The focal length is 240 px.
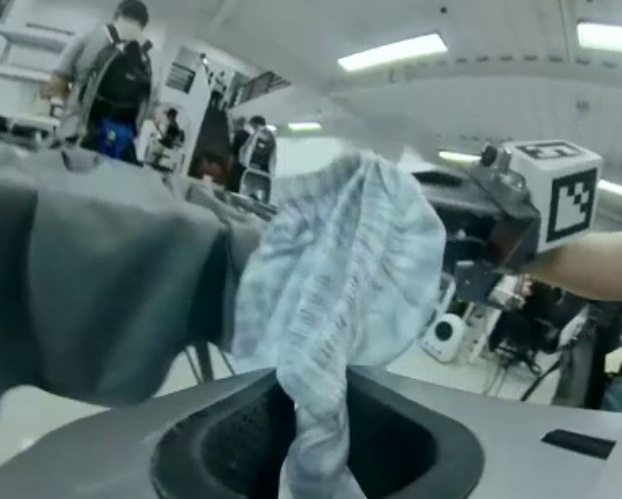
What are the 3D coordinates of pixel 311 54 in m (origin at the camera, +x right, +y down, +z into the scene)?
(0.020, -2.672, 2.851)

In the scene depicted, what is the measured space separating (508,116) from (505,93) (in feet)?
1.69

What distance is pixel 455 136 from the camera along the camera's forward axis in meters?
3.75

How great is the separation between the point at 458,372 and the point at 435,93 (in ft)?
10.78

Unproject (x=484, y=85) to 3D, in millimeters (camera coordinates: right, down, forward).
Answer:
(1964, -1842, 2134)

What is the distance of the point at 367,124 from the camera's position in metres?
4.48

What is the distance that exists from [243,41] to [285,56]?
2.169 ft

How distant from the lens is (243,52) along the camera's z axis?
280.0cm

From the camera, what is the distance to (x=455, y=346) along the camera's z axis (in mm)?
1878

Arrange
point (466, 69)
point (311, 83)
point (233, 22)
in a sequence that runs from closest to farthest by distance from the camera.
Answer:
point (466, 69)
point (233, 22)
point (311, 83)

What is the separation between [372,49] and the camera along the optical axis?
6.063ft

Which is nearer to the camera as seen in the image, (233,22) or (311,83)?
(233,22)

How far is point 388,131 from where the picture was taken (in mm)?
4150

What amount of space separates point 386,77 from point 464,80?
3.318ft

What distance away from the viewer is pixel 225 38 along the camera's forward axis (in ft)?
8.44

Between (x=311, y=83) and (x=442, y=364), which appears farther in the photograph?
(x=311, y=83)

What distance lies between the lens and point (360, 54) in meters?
1.98
